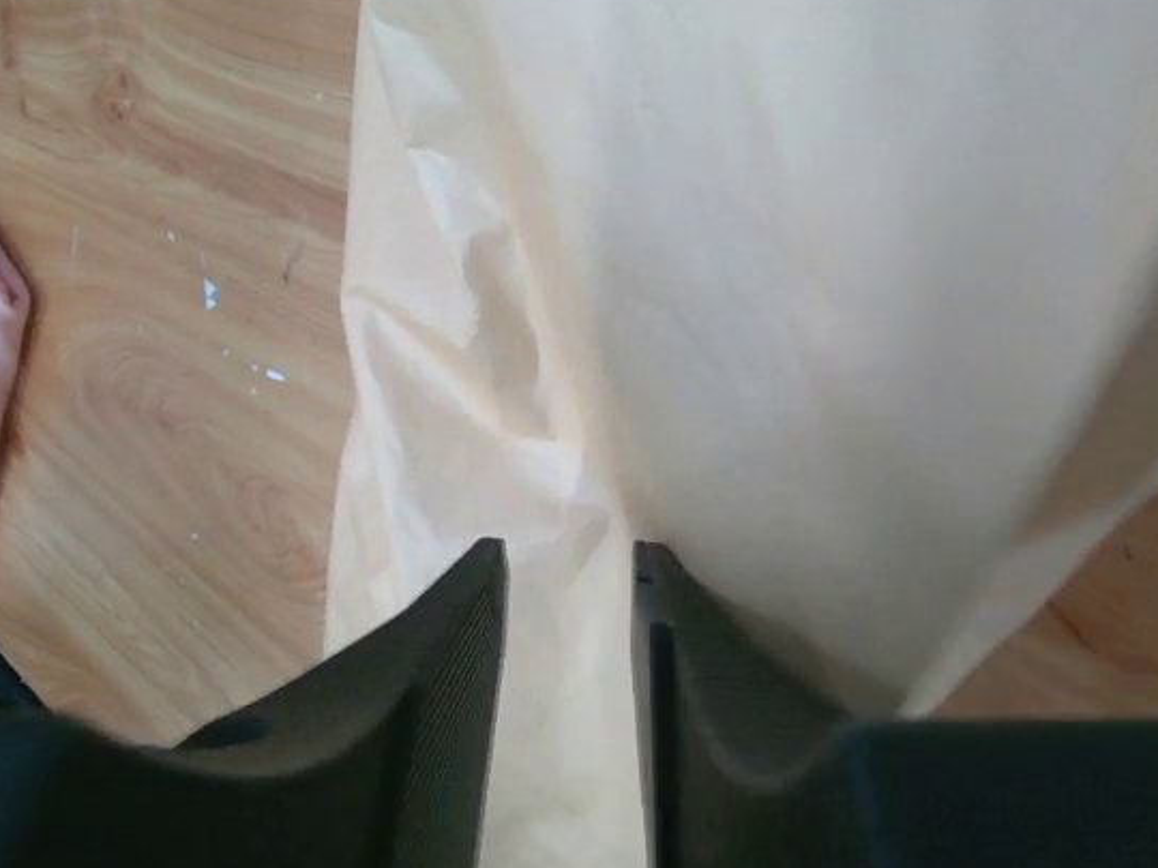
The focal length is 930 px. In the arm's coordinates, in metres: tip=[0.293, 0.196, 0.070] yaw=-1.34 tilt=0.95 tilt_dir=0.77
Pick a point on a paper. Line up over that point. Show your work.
Paper: pixel (871, 234)
Going straight down, the gripper lands at: (734, 515)
Error right in the picture: about 0.036 m
Error up in the picture: about 0.053 m
Picture right, in the arm's axes = (cos(yaw), sin(yaw)) = (cos(-1.34), sin(-1.34)) = (0.229, -0.973)
Picture up, in the arm's axes = (-sin(yaw), cos(yaw)) = (0.973, 0.229)
Move = error right * picture right + error up * picture up = 0.036 * (0.229, -0.973) + 0.053 * (0.973, 0.229) = (0.060, -0.023) m
Target = tip + move = (0.293, 0.196) + (0.060, -0.023) = (0.353, 0.173) m
Length of the move = sqrt(0.060^2 + (-0.023)^2) = 0.064 m
Lined up already (within 0.02 m)? 0.064 >= 0.02, so no
